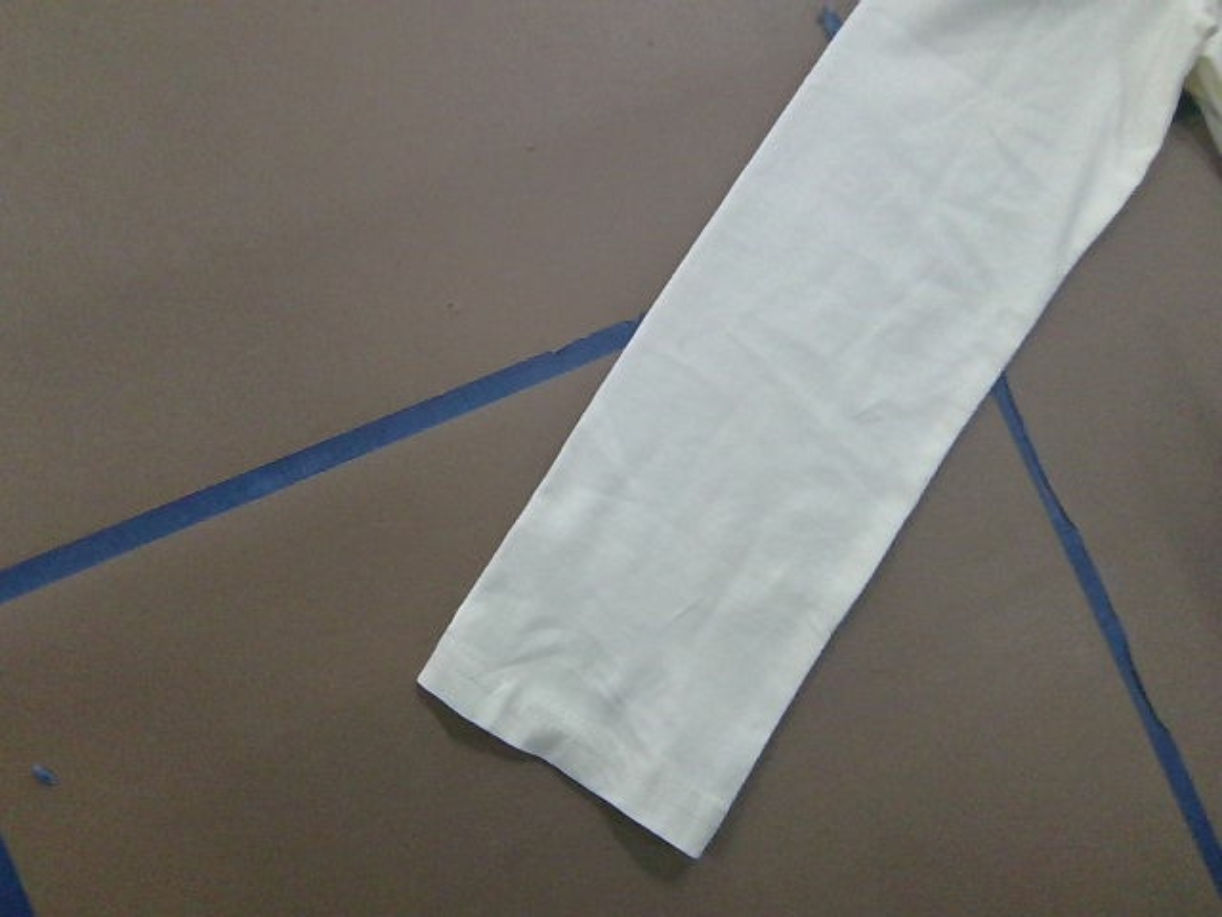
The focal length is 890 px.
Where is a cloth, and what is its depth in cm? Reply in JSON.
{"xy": [732, 488], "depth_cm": 33.5}
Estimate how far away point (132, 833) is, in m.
0.284
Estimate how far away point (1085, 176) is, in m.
0.383
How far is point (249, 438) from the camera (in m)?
0.305
